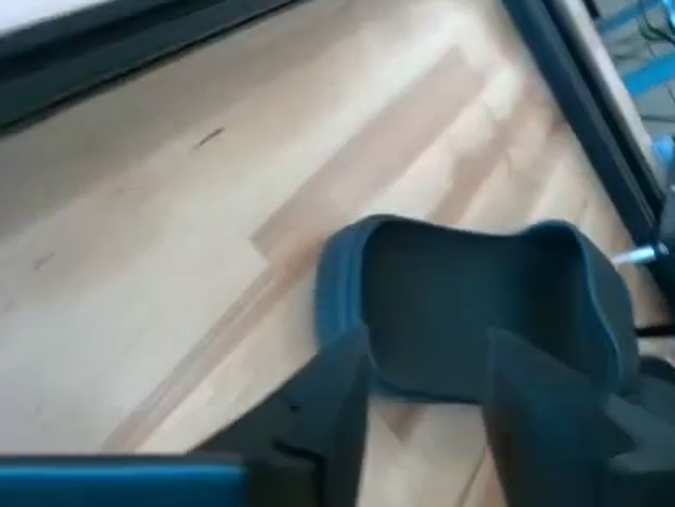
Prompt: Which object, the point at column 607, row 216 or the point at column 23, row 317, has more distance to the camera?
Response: point at column 607, row 216

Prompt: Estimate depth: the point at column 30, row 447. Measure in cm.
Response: 14.9

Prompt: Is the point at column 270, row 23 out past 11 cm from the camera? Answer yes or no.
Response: yes

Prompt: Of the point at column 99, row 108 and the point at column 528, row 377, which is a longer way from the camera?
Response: point at column 99, row 108

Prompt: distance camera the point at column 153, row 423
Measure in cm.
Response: 16.9

